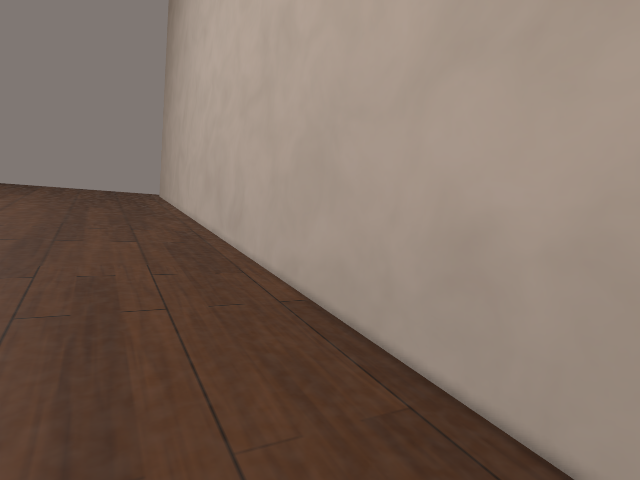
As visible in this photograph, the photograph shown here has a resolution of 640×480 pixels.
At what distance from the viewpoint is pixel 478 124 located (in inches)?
36.08

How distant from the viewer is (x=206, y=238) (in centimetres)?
271.6

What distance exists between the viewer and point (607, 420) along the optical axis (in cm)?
67.5

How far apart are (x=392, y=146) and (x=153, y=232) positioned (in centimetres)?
207.9

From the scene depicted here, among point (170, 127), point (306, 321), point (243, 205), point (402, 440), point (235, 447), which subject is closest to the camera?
point (235, 447)

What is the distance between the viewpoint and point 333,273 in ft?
4.79

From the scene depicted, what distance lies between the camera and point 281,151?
1.90 m

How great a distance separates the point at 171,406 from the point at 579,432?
0.79m

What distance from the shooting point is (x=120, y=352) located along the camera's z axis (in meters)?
1.00

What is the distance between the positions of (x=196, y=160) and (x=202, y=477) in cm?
323.4

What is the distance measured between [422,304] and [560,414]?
1.306ft

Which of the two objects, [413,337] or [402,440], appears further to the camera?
[413,337]

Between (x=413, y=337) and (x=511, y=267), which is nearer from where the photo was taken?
(x=511, y=267)

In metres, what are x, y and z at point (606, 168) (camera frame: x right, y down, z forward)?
(0.504, -0.126, 0.684)

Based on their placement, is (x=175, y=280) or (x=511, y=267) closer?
(x=511, y=267)

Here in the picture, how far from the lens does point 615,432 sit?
665 millimetres

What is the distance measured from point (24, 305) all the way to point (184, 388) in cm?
73.2

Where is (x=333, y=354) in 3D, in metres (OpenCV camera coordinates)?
(0.039, 0.332, 1.125)

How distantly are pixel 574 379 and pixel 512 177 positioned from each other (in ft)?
1.36

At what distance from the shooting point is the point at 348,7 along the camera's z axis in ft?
4.62

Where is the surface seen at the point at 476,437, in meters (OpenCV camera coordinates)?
(0.327, 0.413, 0.813)

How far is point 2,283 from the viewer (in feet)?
4.58

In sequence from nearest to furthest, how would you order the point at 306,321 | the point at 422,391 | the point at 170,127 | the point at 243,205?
the point at 422,391, the point at 306,321, the point at 243,205, the point at 170,127
